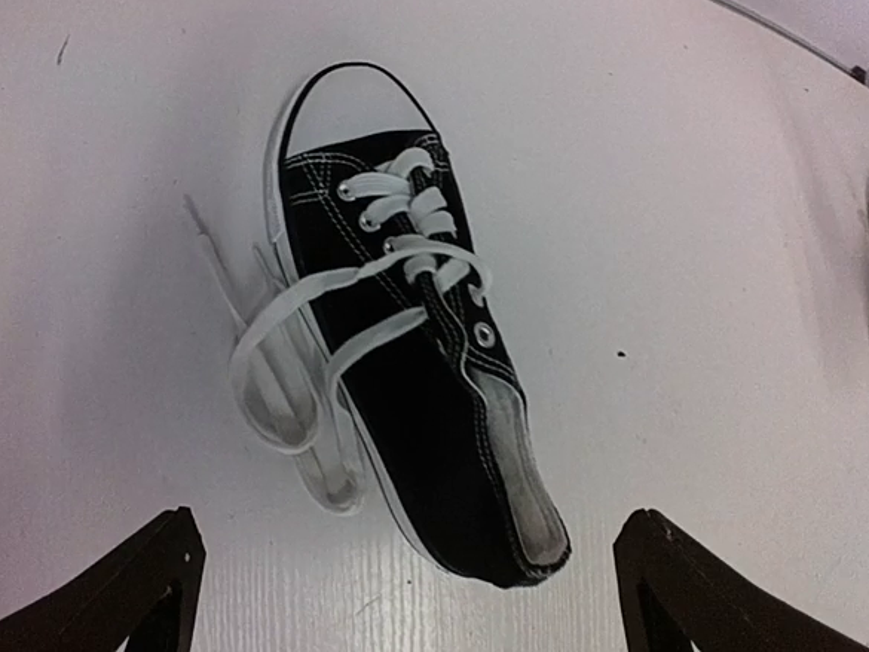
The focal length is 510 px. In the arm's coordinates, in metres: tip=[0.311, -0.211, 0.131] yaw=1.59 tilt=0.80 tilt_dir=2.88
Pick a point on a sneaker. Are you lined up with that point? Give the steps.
Sneaker: at (413, 385)
Going straight down, the gripper lands at: (336, 489)
Gap right in the picture: about 0.024 m
Gap up in the picture: about 0.044 m
Picture right, in the arm's axes = (cos(yaw), sin(yaw)) = (cos(1.59), sin(1.59)) = (-0.019, 1.000)
Picture up, in the arm's axes = (-sin(yaw), cos(yaw)) = (-1.000, -0.019)
Move = gap right * picture right + gap up * picture up = 0.024 * (-0.019, 1.000) + 0.044 * (-1.000, -0.019) = (-0.044, 0.023) m
New position = tip + move = (0.311, -0.211) + (-0.044, 0.023) = (0.267, -0.188) m
Distance to move = sqrt((-0.044)^2 + 0.023^2) = 0.050 m
Lined up (within 0.02 m)? 0.050 >= 0.02, so no
